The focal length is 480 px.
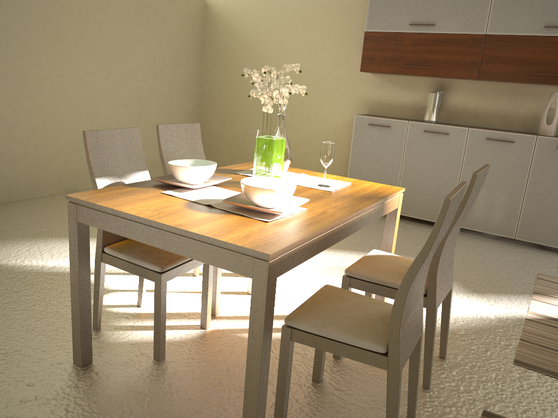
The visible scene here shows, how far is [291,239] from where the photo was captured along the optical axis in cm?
166

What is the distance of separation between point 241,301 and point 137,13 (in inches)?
152

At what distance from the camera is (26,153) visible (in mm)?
4562

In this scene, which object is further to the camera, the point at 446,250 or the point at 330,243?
the point at 446,250

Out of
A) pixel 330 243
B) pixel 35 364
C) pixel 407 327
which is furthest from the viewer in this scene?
pixel 35 364

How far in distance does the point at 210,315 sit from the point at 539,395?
164cm

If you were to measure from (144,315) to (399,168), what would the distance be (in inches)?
126

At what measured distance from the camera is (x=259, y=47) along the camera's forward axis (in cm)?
594

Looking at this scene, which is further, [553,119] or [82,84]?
[82,84]

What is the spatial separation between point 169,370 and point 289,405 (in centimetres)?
57

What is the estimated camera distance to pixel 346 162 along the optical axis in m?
5.62

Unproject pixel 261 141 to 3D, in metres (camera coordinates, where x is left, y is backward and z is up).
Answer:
(0.08, -2.35, 0.33)

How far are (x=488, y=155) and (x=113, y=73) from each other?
3927 mm

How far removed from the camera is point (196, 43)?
6222 mm

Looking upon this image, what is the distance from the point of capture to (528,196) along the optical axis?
173 inches

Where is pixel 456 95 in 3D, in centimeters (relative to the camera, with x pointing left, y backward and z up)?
(-179, -487, 115)

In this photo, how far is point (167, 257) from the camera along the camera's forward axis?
2250mm

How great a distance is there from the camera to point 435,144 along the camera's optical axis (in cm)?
473

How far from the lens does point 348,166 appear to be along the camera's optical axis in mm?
5619

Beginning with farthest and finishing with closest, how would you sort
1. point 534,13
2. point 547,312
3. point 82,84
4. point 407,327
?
1. point 82,84
2. point 534,13
3. point 547,312
4. point 407,327

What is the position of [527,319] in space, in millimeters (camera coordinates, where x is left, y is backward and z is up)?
(-1546, -3003, -686)

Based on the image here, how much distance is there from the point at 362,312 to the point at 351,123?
3943 millimetres

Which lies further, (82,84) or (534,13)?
(82,84)
